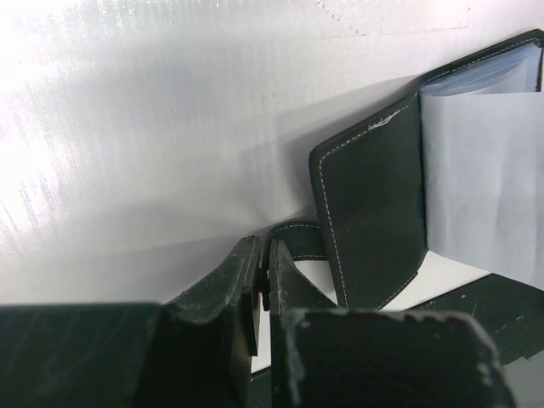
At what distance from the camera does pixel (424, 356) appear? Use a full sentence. Pixel (424, 356) appears at a camera distance of 1.2 inches.
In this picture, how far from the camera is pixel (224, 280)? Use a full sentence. The estimated depth of pixel (224, 280) from the camera is 3.7 inches.
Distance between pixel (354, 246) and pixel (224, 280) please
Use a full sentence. The segment joining pixel (354, 246) and pixel (224, 280) has a length of 2.9 inches.
